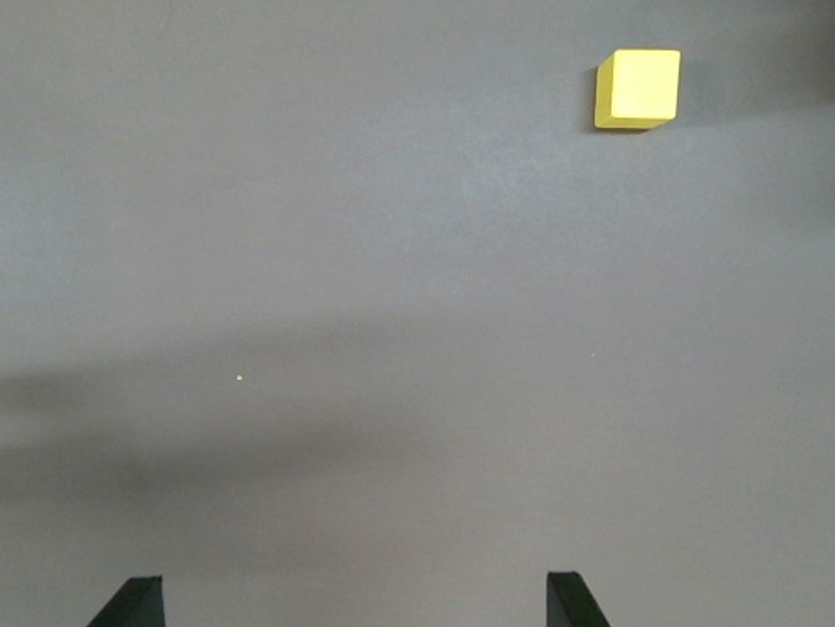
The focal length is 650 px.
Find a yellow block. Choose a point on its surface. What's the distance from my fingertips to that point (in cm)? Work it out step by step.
Where the fingertips would meet: at (356, 585), depth ≈ 16.4 cm
Yellow block: at (635, 78), depth ≈ 48.7 cm
Forward = object depth − fingertip depth = 48.7 − 16.4 = 32.3 cm
Right of the fingertips ≈ 18.9 cm
Down from the fingertips ≈ -26.4 cm
Distance = √(forward² + right² + down²) = √(32.3² + 18.9² + (-26.4)²) = 45.8 cm
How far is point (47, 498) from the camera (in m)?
0.609
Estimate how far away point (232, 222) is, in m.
0.559
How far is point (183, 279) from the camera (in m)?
0.569
